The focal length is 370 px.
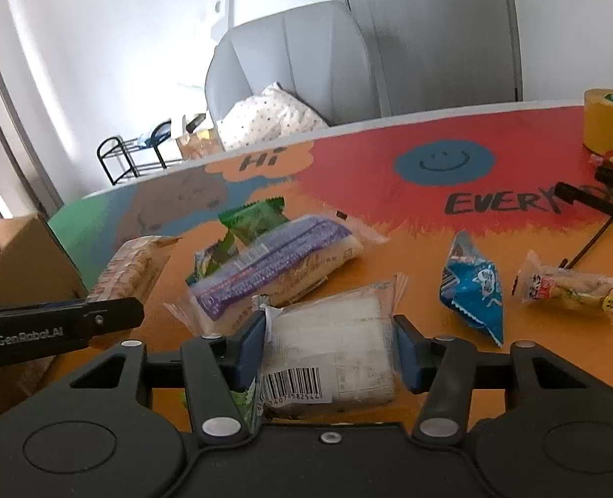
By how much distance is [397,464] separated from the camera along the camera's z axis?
4.9cm

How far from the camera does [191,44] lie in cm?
173.4

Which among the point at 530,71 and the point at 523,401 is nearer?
the point at 523,401

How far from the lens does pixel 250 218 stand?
275mm

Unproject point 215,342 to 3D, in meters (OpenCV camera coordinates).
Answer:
(-0.026, 0.026, 0.099)

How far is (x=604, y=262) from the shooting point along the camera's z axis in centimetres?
17.6

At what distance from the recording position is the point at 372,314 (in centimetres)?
13.2

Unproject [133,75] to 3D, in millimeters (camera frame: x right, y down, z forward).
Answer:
(-1068, -1031, 1905)

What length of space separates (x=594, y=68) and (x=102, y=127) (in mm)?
2706

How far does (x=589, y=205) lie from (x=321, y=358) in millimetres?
225

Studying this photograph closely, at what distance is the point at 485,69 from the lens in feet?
5.025

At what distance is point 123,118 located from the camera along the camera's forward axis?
2111 millimetres

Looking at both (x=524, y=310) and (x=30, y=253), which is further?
(x=30, y=253)

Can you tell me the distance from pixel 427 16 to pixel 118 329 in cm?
182.5

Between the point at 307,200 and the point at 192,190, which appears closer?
the point at 307,200

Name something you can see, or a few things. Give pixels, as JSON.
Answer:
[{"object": "painted table", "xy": [544, 251]}]

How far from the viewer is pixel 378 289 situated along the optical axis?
14.2 centimetres

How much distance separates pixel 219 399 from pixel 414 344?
0.058 meters
